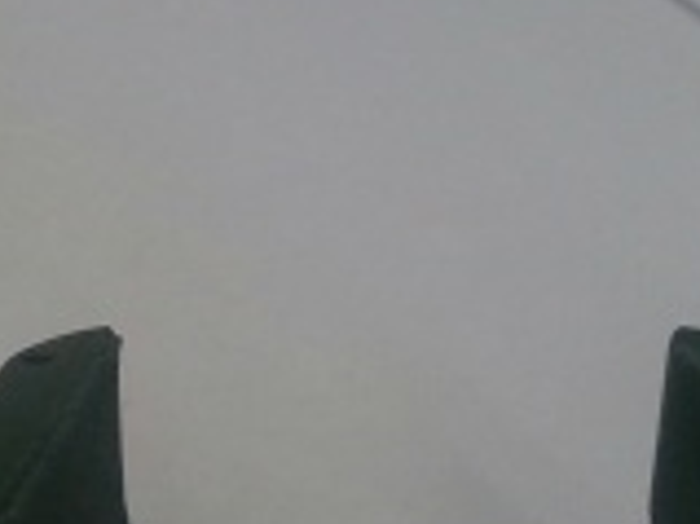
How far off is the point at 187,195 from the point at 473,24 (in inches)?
5.20

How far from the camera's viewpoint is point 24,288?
20.9 centimetres

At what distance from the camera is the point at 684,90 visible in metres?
0.309

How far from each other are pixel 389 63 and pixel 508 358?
0.400 feet

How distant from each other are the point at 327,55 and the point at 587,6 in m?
0.102

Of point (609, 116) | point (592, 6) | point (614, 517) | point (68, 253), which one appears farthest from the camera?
point (592, 6)

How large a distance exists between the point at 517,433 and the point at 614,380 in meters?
0.029

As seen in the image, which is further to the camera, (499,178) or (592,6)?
(592,6)

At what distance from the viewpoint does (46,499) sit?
0.072m

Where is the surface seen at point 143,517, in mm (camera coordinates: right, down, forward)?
(-38, 47, 170)

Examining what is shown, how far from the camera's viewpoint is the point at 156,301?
21.2 centimetres

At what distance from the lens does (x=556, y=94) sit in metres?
0.298

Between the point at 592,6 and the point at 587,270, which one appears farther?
the point at 592,6

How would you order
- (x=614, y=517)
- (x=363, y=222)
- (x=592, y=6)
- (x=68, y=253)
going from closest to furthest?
(x=614, y=517)
(x=68, y=253)
(x=363, y=222)
(x=592, y=6)

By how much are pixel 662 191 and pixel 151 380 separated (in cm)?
15.1

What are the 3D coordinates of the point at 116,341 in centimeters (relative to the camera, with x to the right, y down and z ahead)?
(-2.5, 0.8, 10.0)

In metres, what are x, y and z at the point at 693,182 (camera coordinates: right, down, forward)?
(0.094, -0.021, 0.273)

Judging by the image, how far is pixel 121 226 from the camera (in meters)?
0.229

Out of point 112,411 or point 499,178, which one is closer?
point 112,411

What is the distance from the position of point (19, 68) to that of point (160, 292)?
4.01 inches

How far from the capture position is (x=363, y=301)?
22.0cm

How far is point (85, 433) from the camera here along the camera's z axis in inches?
3.29

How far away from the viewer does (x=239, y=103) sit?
274 millimetres
